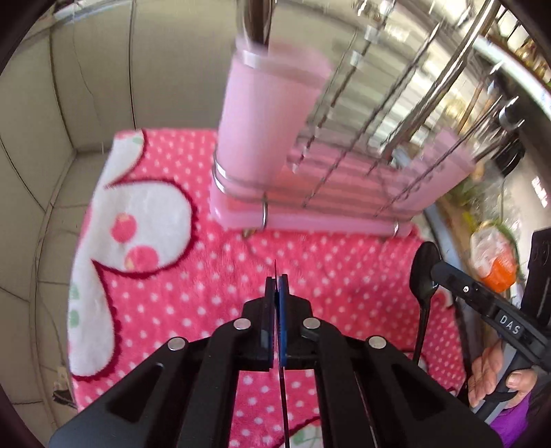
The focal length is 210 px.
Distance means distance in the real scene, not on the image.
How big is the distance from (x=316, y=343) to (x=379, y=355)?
2.5 centimetres

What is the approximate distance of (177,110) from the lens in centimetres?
68.9

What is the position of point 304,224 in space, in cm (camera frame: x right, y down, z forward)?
(2.8, -0.3, 20.7)

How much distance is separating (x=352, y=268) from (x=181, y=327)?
192mm

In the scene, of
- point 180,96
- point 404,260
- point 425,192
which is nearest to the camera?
point 425,192

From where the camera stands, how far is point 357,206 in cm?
22.7

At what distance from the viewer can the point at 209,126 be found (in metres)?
0.807

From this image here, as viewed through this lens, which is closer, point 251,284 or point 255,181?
point 255,181

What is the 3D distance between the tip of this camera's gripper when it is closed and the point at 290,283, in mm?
75

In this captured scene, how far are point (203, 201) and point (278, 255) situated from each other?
0.099m

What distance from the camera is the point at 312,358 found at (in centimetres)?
6.5

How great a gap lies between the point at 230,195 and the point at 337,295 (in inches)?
5.81

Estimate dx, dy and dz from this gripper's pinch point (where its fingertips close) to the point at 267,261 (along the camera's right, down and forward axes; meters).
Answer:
(-0.008, -0.002, 0.078)

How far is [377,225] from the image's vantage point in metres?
0.234

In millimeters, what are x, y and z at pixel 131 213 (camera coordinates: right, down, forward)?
(-151, -15, 185)

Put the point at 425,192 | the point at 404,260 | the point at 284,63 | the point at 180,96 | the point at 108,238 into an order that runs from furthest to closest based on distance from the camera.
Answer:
the point at 180,96 → the point at 404,260 → the point at 425,192 → the point at 108,238 → the point at 284,63

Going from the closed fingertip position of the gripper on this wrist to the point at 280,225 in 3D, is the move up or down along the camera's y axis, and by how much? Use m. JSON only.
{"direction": "up", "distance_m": 0.037}

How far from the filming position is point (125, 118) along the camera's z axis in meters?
0.625

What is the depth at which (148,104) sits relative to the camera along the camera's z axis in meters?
0.616

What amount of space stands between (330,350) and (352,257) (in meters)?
0.194

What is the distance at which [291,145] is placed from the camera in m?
0.150

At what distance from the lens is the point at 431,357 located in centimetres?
19.5

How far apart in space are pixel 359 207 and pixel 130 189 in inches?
10.28

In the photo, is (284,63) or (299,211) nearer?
(284,63)

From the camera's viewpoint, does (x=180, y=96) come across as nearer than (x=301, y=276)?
No

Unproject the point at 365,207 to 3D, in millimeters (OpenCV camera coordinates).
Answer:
(104, -24, 229)

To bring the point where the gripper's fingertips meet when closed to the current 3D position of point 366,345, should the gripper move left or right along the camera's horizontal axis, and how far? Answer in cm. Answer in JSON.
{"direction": "right", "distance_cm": 3.3}
